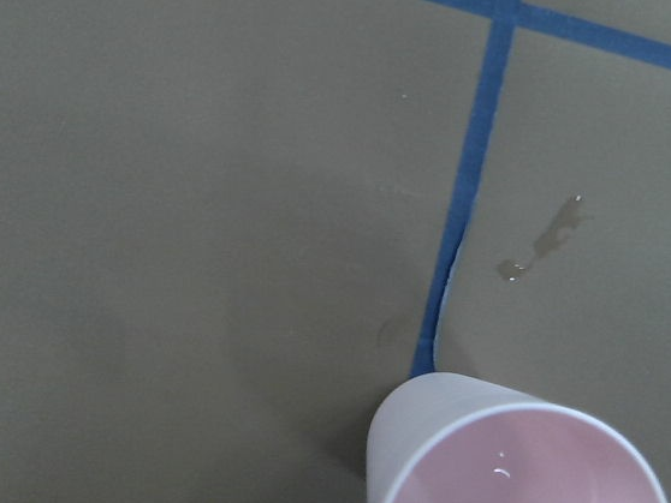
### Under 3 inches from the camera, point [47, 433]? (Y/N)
N

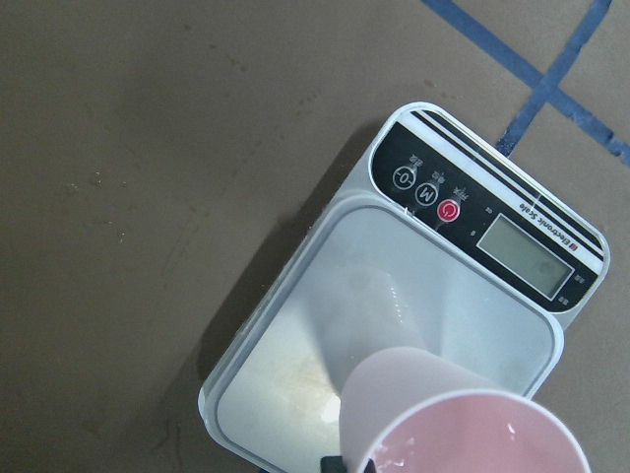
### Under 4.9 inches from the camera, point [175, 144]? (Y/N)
N

